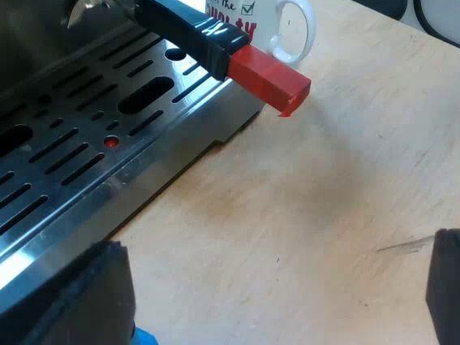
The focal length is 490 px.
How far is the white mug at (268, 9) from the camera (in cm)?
49.5
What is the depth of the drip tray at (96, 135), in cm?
39.4
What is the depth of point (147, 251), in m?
0.37
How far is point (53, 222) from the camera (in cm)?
31.1
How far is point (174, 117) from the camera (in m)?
0.39
